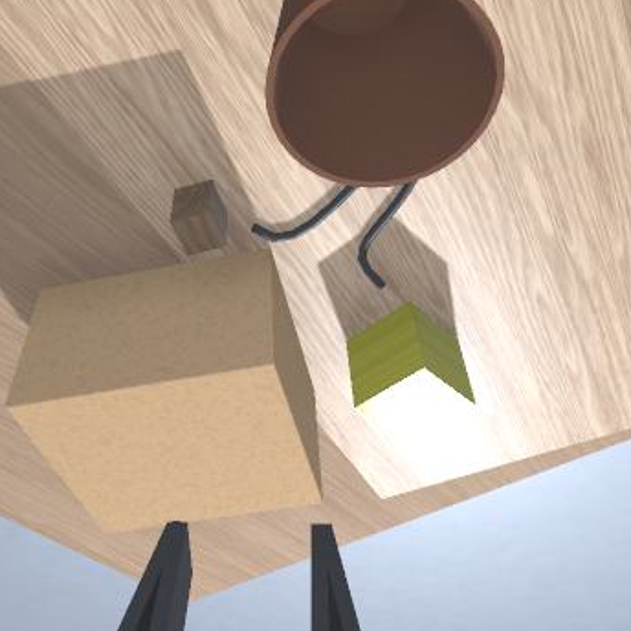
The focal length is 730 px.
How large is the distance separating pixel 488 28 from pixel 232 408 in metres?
0.263

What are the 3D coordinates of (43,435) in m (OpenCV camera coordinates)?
(-0.164, 0.071, 0.441)

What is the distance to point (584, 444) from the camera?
2.181 ft

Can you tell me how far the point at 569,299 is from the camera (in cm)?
52.5

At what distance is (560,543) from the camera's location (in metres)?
2.199

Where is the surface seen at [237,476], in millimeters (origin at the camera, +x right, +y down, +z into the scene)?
(-51, 104, 487)

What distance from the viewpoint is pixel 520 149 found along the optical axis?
1.396 ft

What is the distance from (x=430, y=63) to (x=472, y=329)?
0.261 metres

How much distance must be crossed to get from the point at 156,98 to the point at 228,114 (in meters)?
0.040

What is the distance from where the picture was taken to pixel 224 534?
74.8cm

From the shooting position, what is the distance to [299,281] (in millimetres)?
495

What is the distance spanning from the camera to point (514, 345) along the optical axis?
1.832 ft

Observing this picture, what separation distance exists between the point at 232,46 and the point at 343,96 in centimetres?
7.7

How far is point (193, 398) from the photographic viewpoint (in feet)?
1.390
